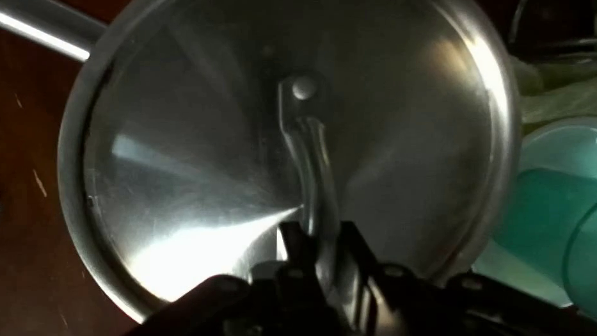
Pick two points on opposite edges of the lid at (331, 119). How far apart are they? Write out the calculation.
Physical size ≈ 16.6 cm
Edge pixels: (79, 155), (511, 95)
Apparent size = √((511 - 79)² + (155 - 95)²) = 436 px
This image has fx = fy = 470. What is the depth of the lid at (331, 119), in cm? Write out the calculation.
Distance from the camera = focal length × physical size / apparent size = 470 × 16.6 / 436 = 17.9 cm
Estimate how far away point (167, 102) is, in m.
0.17
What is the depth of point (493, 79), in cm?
17.7
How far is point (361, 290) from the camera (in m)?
0.13
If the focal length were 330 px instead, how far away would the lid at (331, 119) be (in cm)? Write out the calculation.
Distance from the camera = focal length × physical size / apparent size = 330 × 16.6 / 436 = 12.6 cm
